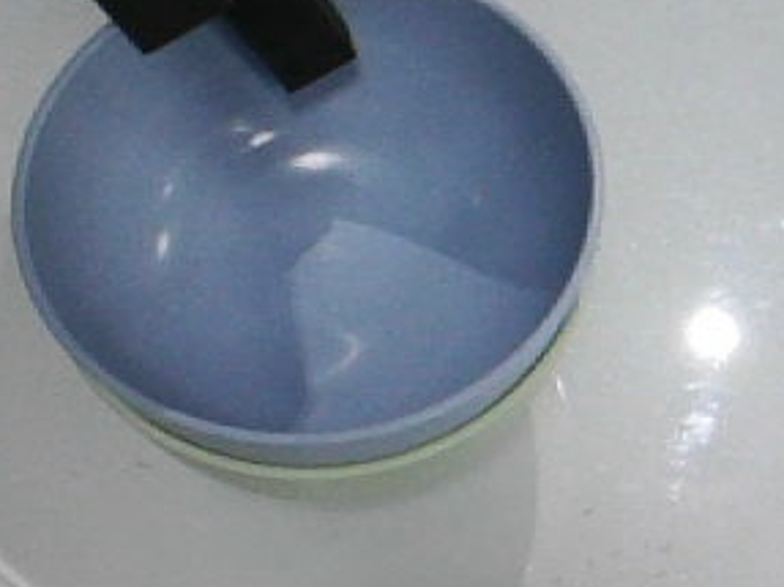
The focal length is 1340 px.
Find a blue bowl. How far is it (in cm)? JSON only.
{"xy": [307, 279], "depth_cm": 37.8}
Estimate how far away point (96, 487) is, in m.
0.37
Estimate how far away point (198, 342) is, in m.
0.36
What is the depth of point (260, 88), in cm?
36.6
